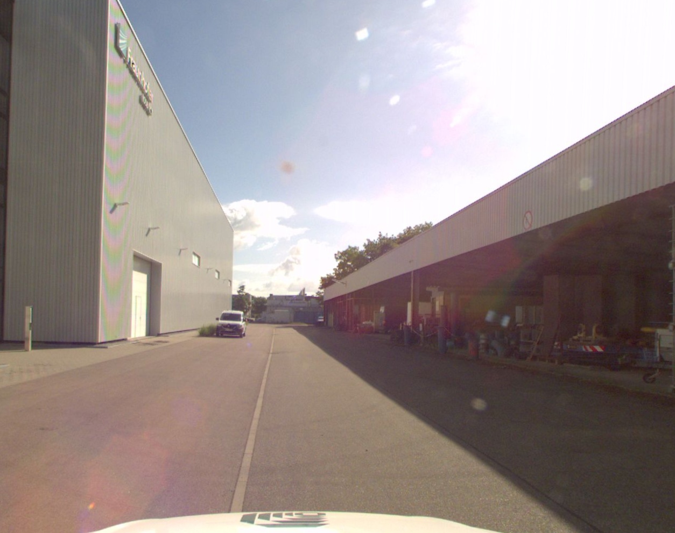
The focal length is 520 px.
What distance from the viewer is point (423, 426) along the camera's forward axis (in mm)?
7071

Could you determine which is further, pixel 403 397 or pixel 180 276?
pixel 180 276

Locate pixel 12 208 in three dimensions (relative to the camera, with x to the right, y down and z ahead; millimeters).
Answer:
(-13020, -2295, 19643)

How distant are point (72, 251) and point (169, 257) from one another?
12962 mm

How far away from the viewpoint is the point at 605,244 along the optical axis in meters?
26.1

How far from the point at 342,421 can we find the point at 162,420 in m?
2.56

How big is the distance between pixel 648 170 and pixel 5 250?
20901mm

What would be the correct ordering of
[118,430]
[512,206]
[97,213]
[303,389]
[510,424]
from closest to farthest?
[118,430]
[510,424]
[303,389]
[512,206]
[97,213]

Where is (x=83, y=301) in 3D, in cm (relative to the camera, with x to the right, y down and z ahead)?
(-1017, 136, 1963)

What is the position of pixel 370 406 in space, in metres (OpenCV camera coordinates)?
(0.49, 2.33, 8.69)

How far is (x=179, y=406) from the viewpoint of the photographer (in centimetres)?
803

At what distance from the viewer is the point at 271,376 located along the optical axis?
12869 mm

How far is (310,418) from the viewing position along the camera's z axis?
768 centimetres

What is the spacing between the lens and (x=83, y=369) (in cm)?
1204

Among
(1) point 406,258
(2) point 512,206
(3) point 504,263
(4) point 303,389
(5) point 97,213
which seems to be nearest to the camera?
(4) point 303,389

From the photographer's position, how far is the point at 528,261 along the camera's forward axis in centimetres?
3355

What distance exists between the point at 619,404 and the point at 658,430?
225cm

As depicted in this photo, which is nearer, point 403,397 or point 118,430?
point 118,430

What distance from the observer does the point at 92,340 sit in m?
19.5

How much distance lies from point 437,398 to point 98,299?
49.9 feet

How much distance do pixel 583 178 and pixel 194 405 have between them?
10.5 metres

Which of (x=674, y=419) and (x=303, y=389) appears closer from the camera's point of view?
(x=674, y=419)

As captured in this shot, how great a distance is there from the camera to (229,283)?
73.3 meters
